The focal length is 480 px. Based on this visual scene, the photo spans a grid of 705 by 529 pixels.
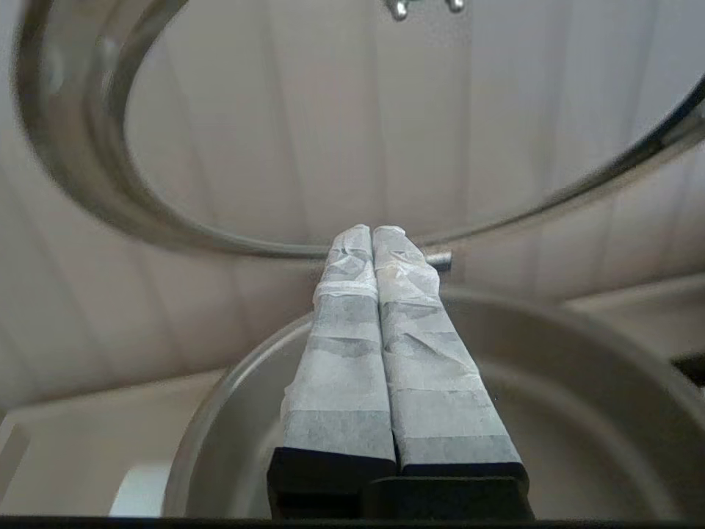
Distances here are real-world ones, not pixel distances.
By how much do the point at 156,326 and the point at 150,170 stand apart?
161 millimetres

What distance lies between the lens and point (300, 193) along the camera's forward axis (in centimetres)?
41.4

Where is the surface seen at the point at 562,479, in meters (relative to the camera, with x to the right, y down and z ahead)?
(0.156, 0.160, 0.360)

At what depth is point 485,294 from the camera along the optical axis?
16.21 inches

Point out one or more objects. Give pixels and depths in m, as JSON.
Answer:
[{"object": "pot", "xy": [594, 383], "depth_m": 0.355}]

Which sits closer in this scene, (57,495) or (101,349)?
(57,495)

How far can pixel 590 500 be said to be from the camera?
0.343m

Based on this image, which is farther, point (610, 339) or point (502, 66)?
point (502, 66)

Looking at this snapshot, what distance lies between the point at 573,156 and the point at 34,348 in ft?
1.759

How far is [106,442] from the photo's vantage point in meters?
0.441

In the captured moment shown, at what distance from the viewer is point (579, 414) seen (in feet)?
1.209

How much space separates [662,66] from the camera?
1.344 feet

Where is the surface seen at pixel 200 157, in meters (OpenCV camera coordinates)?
(-0.122, -0.086, 0.380)

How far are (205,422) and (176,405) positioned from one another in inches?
5.93

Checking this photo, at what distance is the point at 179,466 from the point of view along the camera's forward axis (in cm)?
29.3

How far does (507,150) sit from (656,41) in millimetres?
140

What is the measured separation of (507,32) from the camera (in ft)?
1.227

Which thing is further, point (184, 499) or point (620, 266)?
point (620, 266)
